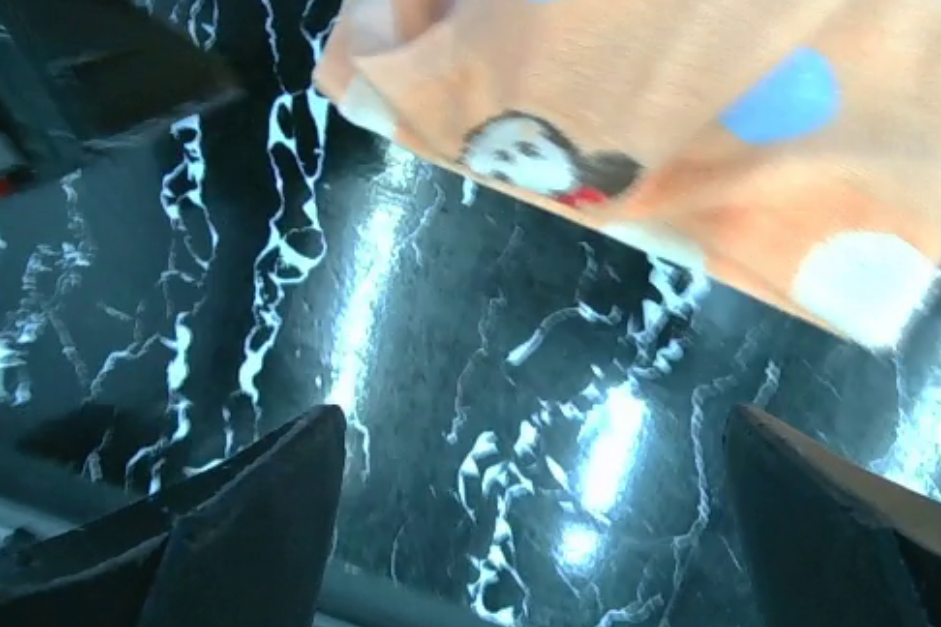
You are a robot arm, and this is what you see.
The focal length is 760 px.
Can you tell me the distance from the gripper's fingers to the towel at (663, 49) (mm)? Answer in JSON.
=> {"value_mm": 156}
